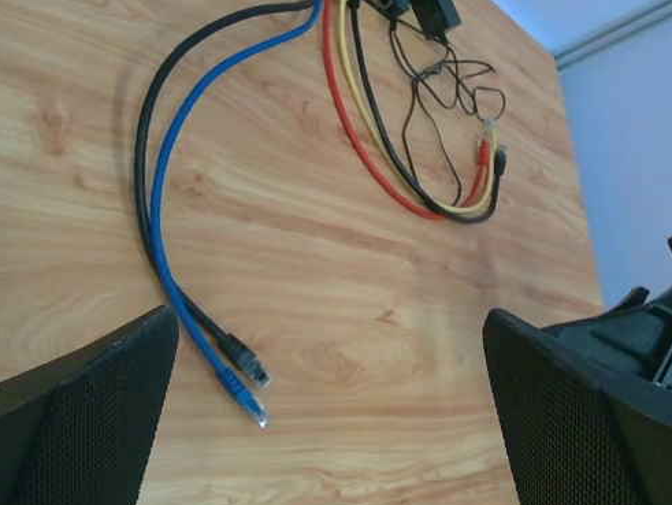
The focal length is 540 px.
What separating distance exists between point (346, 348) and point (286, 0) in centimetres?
29.1

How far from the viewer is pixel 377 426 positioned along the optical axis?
0.403 meters

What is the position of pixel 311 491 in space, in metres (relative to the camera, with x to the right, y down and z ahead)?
(-0.016, 0.156, 0.348)

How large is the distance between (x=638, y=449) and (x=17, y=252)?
0.893 feet

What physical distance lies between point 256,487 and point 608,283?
2.409 ft

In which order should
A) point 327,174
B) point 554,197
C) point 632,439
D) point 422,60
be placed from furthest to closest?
point 554,197
point 422,60
point 327,174
point 632,439

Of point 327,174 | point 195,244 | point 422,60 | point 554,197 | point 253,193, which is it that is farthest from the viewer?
point 554,197

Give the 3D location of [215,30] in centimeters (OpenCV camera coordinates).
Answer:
(-8.4, -15.4, 36.7)

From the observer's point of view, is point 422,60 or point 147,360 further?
point 422,60

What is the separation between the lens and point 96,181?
29.4 cm

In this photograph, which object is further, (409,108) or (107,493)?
(409,108)

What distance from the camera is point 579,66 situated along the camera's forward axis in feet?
3.086

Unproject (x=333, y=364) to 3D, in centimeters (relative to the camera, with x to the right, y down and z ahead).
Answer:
(-0.2, 8.1, 38.7)

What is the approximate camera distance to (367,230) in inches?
17.65

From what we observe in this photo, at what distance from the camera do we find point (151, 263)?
305 mm

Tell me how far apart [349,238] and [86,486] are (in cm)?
34.5

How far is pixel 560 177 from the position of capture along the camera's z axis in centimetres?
78.9

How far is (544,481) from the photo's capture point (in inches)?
4.18

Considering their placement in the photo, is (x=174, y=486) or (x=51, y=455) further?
(x=174, y=486)

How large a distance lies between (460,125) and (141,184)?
0.409 meters

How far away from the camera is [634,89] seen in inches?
34.17

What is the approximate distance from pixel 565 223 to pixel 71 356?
761 millimetres

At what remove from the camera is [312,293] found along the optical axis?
39.0 cm
